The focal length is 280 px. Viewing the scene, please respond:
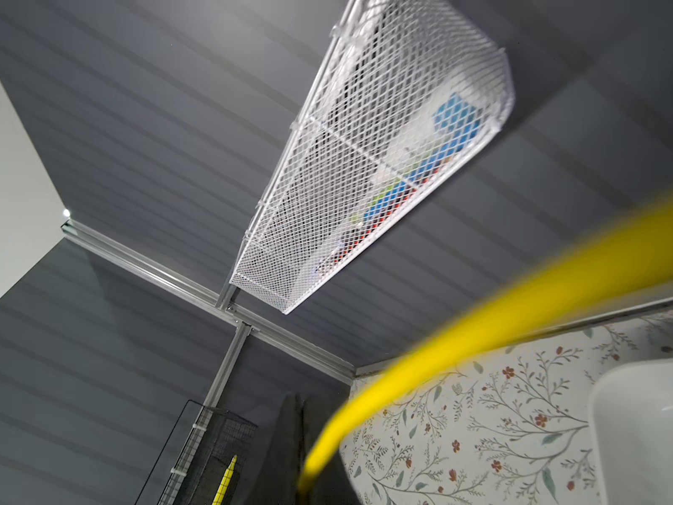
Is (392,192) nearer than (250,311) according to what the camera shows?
Yes

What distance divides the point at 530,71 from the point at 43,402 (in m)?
0.988

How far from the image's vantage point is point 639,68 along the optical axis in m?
0.251

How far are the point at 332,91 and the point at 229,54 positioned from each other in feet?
0.425

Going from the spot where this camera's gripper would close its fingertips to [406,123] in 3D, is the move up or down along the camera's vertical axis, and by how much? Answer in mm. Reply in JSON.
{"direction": "up", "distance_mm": 143}

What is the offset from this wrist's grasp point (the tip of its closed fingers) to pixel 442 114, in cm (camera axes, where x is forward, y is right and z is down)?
(10.8, 8.4, -13.7)

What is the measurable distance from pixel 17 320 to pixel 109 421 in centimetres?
31.8

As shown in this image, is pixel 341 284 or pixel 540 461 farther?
pixel 341 284

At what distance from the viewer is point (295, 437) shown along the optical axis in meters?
0.073

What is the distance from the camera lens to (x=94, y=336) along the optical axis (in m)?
0.655

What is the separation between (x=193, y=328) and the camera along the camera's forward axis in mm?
778

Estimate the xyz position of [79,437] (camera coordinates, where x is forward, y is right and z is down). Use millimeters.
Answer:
(573, -573, 387)

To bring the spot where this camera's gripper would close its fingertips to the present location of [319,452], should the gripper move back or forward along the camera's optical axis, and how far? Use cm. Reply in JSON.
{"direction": "back", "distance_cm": 3.1}

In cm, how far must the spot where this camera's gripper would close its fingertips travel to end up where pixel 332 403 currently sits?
88.7

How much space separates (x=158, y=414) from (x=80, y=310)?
0.322m

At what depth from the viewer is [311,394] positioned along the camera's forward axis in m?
0.872

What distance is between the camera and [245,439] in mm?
723

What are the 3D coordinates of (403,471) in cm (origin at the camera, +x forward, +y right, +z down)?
(57.6, 12.5, 39.6)

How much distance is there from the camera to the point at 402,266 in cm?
50.7

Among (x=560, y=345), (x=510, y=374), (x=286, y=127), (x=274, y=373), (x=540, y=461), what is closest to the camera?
(x=286, y=127)

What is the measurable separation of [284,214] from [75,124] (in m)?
0.399

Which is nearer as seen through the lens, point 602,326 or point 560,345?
point 602,326

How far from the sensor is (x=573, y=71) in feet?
0.851

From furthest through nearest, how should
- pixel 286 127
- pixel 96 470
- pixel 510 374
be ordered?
pixel 96 470 > pixel 510 374 > pixel 286 127

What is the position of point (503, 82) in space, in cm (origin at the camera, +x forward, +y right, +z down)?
(18.8, 10.2, -9.9)

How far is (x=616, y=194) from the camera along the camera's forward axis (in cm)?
33.2

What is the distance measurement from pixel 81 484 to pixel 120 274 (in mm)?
453
